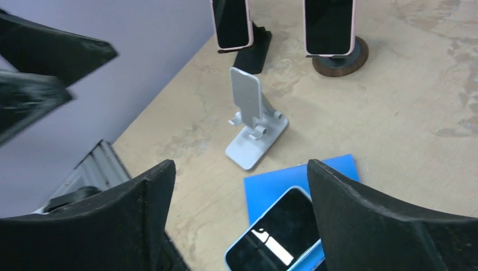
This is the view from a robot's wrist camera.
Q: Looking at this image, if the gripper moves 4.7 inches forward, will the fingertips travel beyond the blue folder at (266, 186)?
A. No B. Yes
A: B
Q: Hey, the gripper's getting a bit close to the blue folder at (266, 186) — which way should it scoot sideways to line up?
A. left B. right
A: B
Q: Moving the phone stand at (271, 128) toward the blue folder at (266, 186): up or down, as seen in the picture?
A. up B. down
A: B
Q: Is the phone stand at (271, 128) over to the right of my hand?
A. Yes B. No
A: A
